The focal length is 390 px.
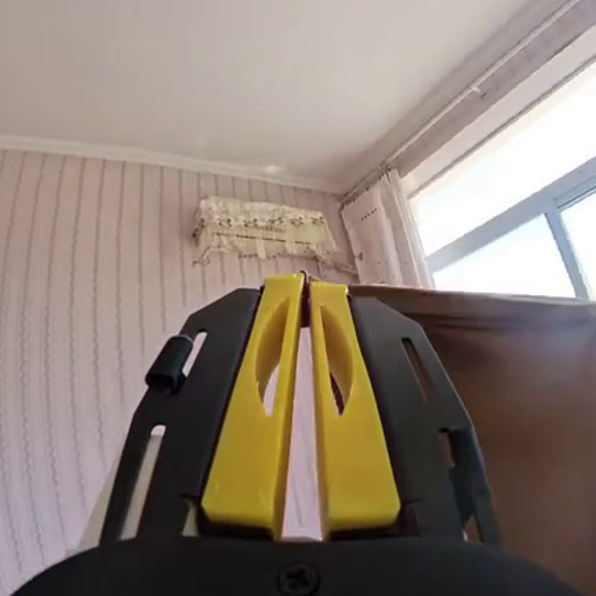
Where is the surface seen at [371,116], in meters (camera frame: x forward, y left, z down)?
(2.511, -0.514, -1.270)

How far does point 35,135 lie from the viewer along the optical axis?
2.152 meters

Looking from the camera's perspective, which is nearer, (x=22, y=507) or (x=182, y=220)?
(x=22, y=507)

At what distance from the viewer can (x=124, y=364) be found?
6.701ft

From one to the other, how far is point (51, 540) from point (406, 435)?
7.472 feet

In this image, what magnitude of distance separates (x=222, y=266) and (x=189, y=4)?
5.208ft

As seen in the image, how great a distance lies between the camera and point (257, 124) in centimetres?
246.2

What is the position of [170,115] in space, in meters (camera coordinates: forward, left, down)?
(2.260, 0.834, -1.166)

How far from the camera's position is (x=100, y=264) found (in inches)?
86.17

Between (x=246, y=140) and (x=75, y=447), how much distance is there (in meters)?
2.228

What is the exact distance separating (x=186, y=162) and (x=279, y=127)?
747mm

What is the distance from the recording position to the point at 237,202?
265.2cm

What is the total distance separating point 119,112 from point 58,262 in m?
1.012

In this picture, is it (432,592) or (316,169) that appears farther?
(316,169)

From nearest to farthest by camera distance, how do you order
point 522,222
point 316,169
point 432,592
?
point 432,592, point 522,222, point 316,169

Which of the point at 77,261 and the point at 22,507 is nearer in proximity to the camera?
the point at 22,507

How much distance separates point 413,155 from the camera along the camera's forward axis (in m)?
2.686

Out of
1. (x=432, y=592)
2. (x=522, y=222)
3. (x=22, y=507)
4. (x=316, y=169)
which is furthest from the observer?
(x=316, y=169)

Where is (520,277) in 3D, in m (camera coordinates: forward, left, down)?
(2.094, -1.333, -0.108)

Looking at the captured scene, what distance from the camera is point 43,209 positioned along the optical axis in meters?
2.148

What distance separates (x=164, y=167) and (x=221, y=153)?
430 mm

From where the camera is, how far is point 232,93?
7.111ft

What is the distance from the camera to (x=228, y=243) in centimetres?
255.4
